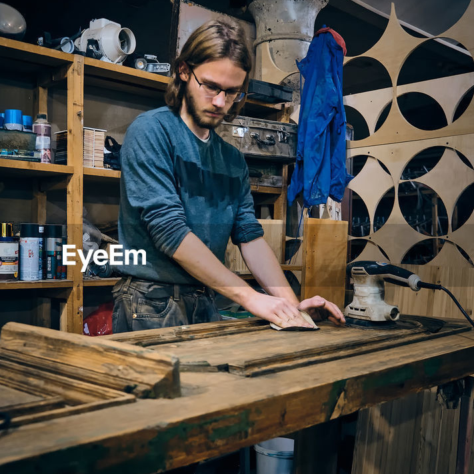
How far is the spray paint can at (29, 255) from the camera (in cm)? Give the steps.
Edges: (30, 223), (30, 280)
True span ≈ 24.5 cm
Apparent span = 280 - 223 = 57 px
Focal length ≈ 530 px
Distance from the camera = focal length × true span / apparent span = 530 × 24.5 / 57 = 227.8 cm
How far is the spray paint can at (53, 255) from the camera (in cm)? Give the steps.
Edges: (53, 224), (54, 279)
True span ≈ 24.0 cm
Apparent span = √((54 - 53)² + (279 - 224)²) = 55 px
Distance from the camera = focal length × true span / apparent span = 530 × 24.0 / 55 = 231.3 cm
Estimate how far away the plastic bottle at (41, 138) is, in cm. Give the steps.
Edges: (41, 113), (44, 163)
True span ≈ 21.8 cm
Apparent span = √((44 - 41)² + (163 - 113)²) = 50 px
Distance from the camera = focal length × true span / apparent span = 530 × 21.8 / 50 = 231.1 cm
